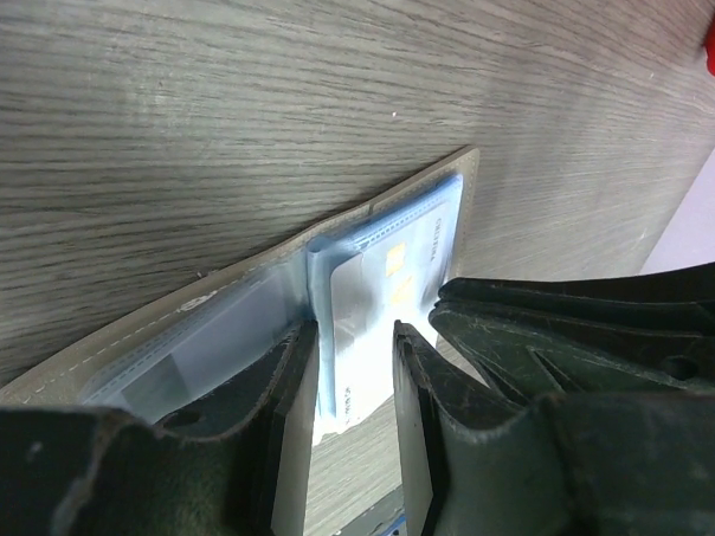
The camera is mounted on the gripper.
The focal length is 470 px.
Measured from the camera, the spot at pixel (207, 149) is 4 inches away.
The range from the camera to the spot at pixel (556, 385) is 6 inches.
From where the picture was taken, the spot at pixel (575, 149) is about 10 inches away.
